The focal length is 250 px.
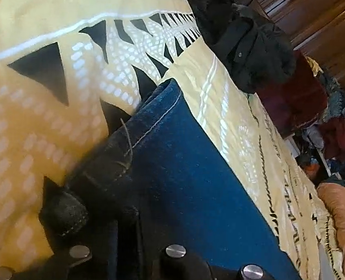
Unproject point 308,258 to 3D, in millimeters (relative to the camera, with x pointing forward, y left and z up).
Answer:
(650, -450, -365)

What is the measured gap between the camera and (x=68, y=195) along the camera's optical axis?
0.318 ft

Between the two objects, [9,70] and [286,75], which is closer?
[9,70]

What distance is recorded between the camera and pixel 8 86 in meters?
0.091

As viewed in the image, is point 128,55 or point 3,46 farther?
point 128,55

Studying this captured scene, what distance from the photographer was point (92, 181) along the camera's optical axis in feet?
0.346

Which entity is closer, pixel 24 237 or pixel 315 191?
pixel 24 237

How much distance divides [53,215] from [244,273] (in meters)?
0.075

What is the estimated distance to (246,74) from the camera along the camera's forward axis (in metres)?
0.847

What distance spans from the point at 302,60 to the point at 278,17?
2.260 feet

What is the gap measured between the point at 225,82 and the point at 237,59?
0.755ft

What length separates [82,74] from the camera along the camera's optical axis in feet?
0.484

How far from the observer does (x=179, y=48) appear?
0.410m

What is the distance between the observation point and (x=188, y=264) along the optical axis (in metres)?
0.074

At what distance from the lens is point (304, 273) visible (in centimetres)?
52.4

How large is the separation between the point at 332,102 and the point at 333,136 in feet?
0.883

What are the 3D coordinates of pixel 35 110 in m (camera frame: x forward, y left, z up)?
(0.102, 0.062, 0.014)

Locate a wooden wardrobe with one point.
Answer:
(340, 2)
